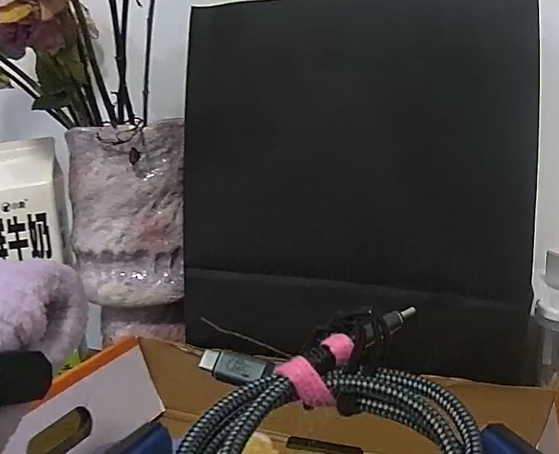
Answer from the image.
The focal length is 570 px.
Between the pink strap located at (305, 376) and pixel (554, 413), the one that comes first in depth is the pink strap located at (305, 376).
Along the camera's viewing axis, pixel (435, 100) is 0.335 metres out.
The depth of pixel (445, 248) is 0.347 metres.
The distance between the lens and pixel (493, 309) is 0.337 metres.
